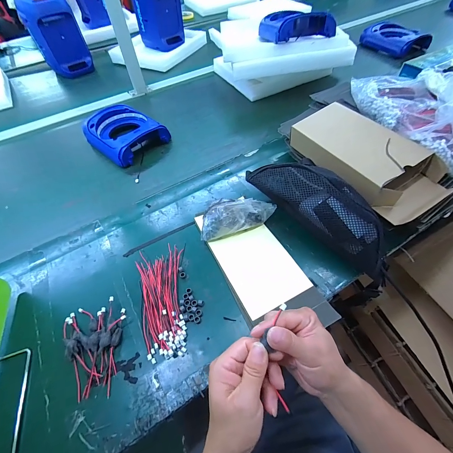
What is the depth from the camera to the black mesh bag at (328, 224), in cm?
45.0
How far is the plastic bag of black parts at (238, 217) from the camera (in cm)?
47.6
